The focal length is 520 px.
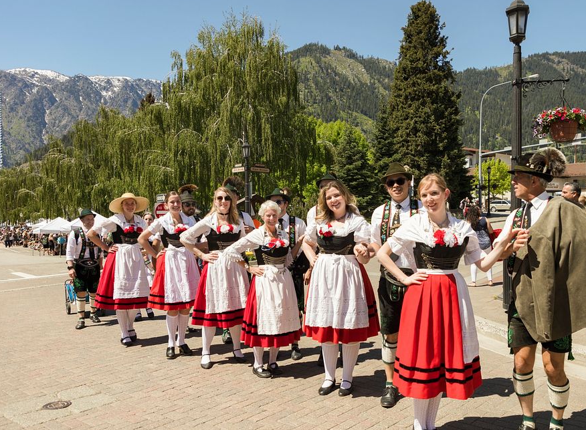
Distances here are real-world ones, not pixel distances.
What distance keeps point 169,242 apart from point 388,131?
41924mm

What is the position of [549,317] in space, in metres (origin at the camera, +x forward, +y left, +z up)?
(3.86, -1.91, -0.76)

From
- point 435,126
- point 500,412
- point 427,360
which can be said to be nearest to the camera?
point 427,360

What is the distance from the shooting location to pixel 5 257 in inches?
1345

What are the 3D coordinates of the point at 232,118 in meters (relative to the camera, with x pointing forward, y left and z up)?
(25.87, 2.99, 4.76)

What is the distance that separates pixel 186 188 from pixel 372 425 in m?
5.00

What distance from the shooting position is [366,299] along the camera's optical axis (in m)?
5.72

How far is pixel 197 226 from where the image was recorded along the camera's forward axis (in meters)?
6.65

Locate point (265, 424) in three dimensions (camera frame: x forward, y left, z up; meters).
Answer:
(4.72, 0.25, -1.90)

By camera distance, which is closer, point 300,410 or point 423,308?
point 423,308

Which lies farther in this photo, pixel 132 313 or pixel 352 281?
pixel 132 313

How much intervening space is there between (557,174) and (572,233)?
0.61 metres

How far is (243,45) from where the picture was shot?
88.6 ft

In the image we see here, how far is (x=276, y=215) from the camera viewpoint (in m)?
6.08

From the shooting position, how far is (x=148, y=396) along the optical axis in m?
5.59

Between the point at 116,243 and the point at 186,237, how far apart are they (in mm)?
2167

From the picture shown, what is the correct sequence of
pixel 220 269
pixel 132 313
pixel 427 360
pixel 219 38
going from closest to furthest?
pixel 427 360
pixel 220 269
pixel 132 313
pixel 219 38

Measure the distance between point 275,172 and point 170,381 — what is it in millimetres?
21410

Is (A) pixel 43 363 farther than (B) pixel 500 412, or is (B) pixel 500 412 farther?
(A) pixel 43 363

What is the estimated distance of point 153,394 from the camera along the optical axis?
5.68m

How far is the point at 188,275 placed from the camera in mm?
7398

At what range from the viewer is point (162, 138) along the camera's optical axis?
27.5 metres

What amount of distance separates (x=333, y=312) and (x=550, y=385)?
2099 millimetres
